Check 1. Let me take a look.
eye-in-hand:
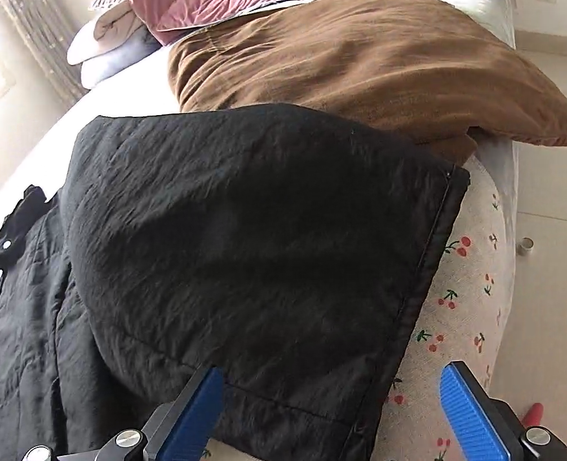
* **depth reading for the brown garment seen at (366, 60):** 0.261 metres
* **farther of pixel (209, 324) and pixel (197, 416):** pixel (209, 324)
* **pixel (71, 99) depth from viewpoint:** 2.069 metres
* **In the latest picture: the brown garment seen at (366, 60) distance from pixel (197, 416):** 0.276 metres
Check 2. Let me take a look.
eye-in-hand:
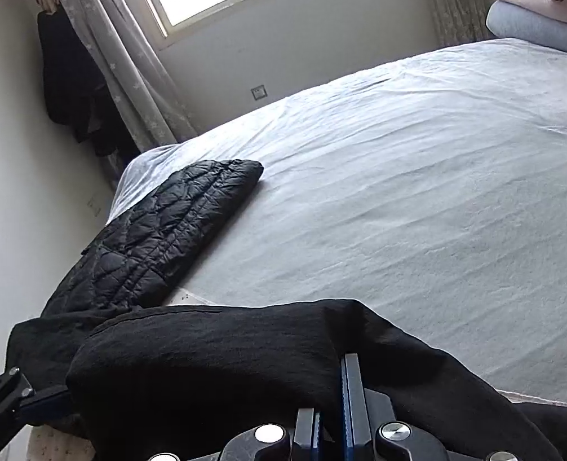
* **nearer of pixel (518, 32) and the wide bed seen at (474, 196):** the wide bed seen at (474, 196)
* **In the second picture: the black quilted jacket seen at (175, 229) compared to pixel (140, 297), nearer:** pixel (140, 297)
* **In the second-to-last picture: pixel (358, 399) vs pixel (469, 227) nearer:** pixel (358, 399)
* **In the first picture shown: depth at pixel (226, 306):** 0.168 metres
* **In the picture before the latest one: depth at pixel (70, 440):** 0.153 metres
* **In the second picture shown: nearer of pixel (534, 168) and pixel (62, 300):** pixel (534, 168)
